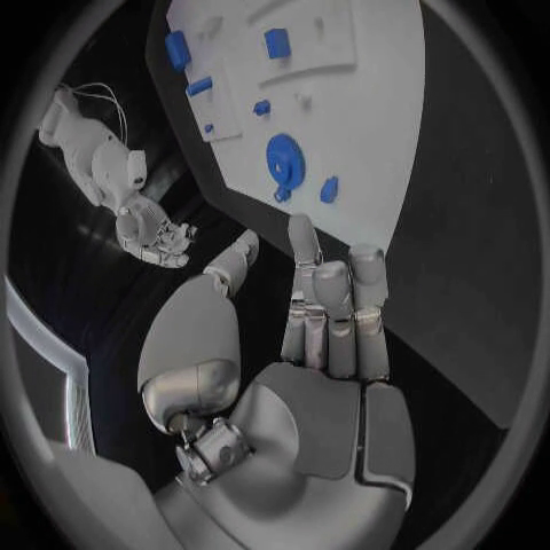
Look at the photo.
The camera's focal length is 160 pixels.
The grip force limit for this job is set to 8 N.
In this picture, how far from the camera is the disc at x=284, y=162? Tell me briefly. About 16.9 centimeters from the camera.
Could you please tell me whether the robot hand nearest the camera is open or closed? The hand is open, with its fingers extended.
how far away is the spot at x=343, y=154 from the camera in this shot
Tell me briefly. Roughly 12.9 centimeters.
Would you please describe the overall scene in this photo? A grey robotic hand reaches toward a pale work surface with several blue objects on it, including a round one and some blocky ones. Another robotic arm and hand can be seen on the left against a dark background. The view is framed by a dark circular edge.
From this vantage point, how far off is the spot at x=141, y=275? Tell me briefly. Around 101.6 centimeters.
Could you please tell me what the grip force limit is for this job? 8 N
